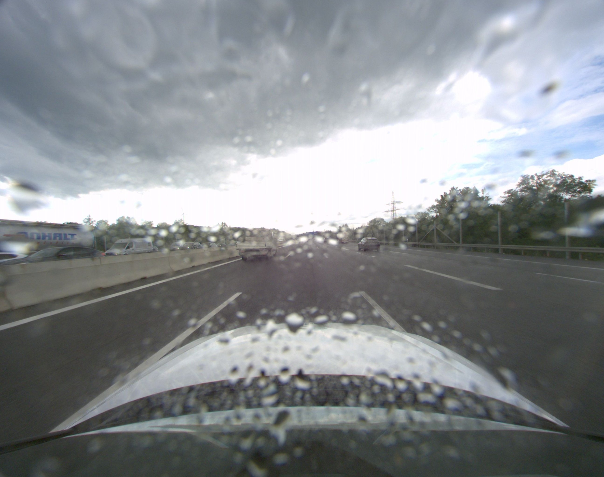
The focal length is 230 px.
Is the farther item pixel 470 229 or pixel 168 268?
pixel 470 229

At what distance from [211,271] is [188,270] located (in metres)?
1.32

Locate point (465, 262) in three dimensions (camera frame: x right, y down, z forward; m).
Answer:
(9.50, 1.50, 13.47)

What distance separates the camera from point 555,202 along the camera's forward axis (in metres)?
37.4

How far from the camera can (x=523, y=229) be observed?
4272 centimetres

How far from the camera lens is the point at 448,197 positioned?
2559 inches

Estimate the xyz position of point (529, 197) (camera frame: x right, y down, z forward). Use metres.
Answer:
(38.22, -6.75, 38.74)

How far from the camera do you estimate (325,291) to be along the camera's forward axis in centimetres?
649

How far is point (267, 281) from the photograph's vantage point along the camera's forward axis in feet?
27.5

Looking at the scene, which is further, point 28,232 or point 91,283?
point 28,232

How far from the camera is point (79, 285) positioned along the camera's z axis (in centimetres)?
677

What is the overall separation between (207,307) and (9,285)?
4.65 meters

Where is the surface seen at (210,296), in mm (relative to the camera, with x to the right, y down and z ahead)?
(-2635, 1606, 6217)

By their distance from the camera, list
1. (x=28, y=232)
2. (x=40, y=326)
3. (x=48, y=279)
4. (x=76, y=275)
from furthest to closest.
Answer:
(x=28, y=232) → (x=76, y=275) → (x=48, y=279) → (x=40, y=326)

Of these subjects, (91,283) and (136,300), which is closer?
(136,300)

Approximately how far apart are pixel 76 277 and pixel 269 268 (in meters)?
7.17

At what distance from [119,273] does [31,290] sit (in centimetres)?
262

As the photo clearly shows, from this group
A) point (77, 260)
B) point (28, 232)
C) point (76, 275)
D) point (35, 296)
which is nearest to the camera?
point (35, 296)

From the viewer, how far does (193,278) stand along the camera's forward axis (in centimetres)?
931

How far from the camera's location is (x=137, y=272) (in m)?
9.15

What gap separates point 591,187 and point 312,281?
53.5 m

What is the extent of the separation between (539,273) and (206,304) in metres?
12.3

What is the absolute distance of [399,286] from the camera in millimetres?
7118
